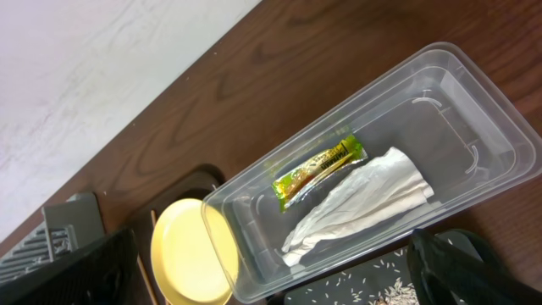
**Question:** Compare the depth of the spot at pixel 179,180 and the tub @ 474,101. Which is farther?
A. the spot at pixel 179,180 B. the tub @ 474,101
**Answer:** A. the spot at pixel 179,180

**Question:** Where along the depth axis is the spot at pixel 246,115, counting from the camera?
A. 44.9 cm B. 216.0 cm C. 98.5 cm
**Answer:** A. 44.9 cm

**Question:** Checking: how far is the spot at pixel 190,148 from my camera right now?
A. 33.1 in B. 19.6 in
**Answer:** B. 19.6 in

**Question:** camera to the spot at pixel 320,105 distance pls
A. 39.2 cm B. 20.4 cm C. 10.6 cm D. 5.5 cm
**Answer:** A. 39.2 cm

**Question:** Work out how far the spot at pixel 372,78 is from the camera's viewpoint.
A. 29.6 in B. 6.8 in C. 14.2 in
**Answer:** C. 14.2 in

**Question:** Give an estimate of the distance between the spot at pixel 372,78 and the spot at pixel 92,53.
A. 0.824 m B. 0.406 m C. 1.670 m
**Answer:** B. 0.406 m

